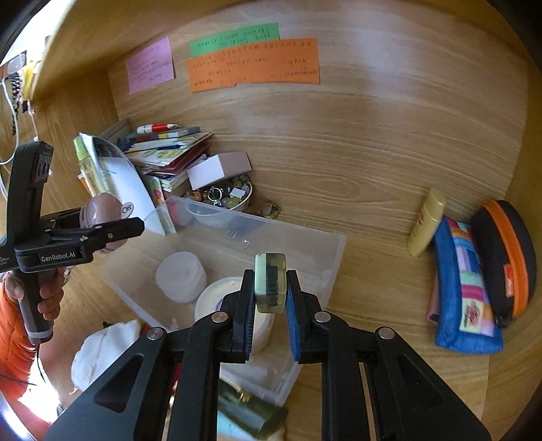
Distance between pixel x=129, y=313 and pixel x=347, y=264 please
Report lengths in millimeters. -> 312
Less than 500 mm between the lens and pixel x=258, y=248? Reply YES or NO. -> YES
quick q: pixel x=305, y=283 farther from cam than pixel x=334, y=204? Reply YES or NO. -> NO
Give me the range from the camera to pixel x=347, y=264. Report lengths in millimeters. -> 266
